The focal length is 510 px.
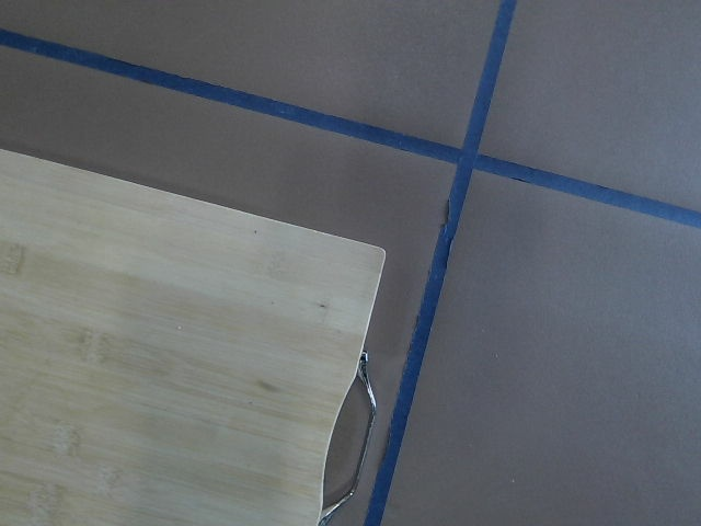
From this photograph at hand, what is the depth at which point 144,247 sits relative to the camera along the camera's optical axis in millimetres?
315

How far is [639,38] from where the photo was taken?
1.098ft

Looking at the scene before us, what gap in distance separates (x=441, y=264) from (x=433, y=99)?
108 mm

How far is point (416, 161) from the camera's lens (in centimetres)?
32.9

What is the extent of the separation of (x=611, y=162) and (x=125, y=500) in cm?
37.2

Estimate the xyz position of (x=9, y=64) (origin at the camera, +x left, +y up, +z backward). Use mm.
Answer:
(222, 128, -327)

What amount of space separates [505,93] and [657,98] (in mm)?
101

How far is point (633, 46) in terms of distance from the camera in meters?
0.334

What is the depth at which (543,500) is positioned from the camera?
32.2 cm

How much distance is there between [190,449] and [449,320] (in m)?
0.179

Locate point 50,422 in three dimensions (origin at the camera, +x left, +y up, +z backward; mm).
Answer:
(182, -98, -306)

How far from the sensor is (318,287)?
31.4cm

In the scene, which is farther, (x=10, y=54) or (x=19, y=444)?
(x=10, y=54)

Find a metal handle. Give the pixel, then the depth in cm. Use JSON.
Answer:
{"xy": [374, 411], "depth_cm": 32.1}

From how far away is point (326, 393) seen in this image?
1.022ft

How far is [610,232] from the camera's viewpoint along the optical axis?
1.080ft
